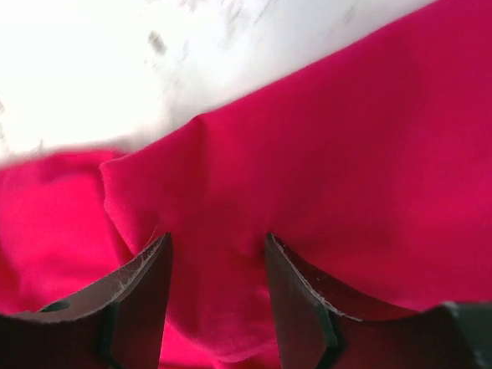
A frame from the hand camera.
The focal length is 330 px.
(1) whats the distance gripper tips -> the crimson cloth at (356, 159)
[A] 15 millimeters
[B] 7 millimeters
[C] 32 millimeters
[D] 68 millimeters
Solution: D
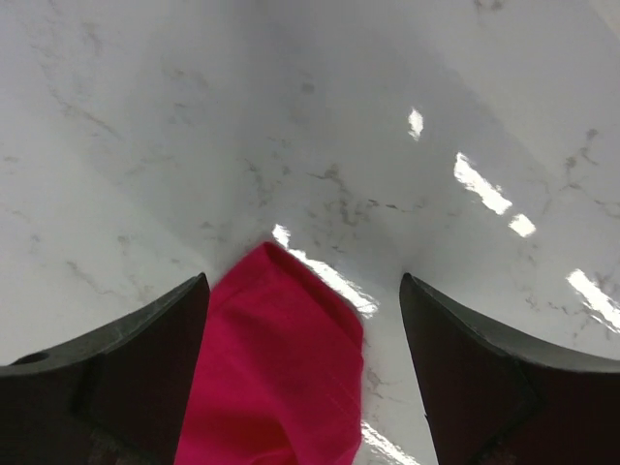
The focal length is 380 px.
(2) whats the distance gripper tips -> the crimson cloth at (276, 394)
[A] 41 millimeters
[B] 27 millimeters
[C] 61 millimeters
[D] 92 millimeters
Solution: C
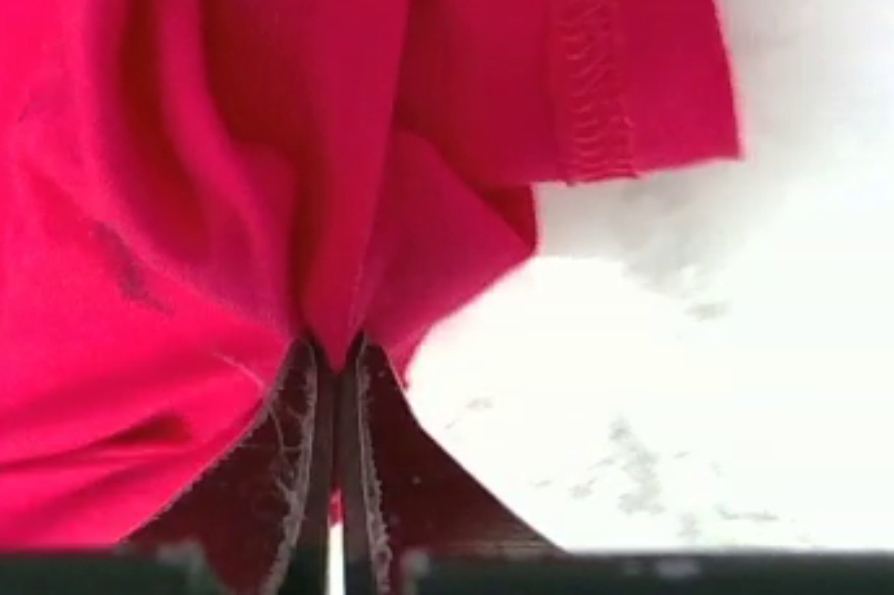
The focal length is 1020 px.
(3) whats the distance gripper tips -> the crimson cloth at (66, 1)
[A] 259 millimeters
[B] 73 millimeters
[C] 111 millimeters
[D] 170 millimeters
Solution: B
